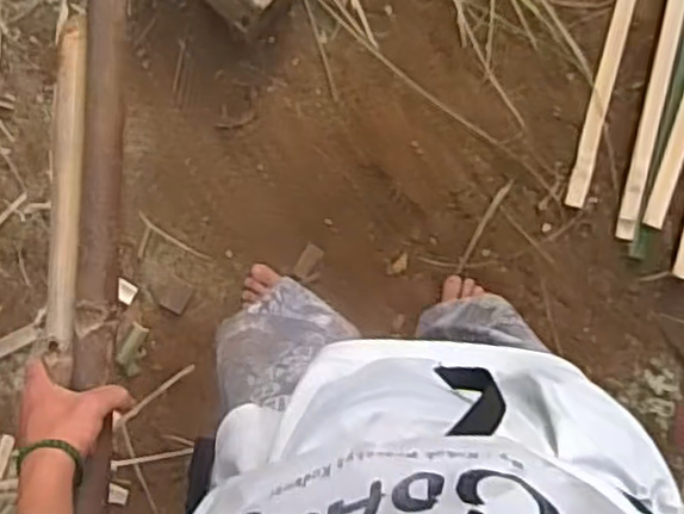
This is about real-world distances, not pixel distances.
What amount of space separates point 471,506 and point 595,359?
1174mm

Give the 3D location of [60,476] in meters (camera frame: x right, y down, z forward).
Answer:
(-0.232, 0.180, 0.632)

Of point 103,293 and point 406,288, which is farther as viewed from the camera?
point 406,288

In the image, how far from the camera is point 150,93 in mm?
1438

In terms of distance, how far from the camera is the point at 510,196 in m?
1.44

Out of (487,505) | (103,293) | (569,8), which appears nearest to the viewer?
(487,505)

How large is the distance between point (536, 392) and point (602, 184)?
92.4cm

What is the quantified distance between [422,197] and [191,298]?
459 millimetres

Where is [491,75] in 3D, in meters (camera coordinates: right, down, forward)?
(0.253, -0.317, 1.424)

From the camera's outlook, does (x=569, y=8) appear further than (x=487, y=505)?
Yes

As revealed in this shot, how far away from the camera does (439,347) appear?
0.71 meters

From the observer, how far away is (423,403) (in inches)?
22.86

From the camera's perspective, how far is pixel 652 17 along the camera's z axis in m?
1.44

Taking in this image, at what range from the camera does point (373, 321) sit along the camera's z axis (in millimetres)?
1470

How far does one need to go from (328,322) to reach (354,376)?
0.62 meters

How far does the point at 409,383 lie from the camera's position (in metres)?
0.62

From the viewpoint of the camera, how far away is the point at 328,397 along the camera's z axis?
641mm

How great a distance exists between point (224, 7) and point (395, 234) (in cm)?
50.4

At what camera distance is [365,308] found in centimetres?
147.1

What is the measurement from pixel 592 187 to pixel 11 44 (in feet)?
3.61

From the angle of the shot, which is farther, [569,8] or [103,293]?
[569,8]

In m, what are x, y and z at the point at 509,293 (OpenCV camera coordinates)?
(0.286, 0.063, 1.467)

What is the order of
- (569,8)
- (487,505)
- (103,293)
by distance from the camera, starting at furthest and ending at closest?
(569,8) → (103,293) → (487,505)
